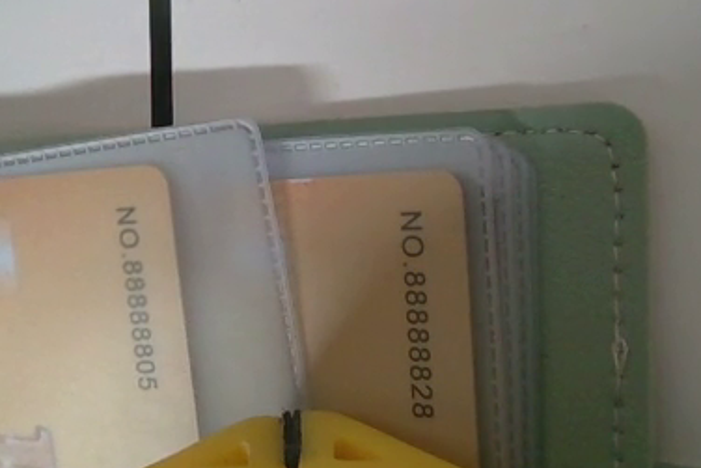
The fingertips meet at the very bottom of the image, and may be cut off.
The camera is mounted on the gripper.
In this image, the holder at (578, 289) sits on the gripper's right.
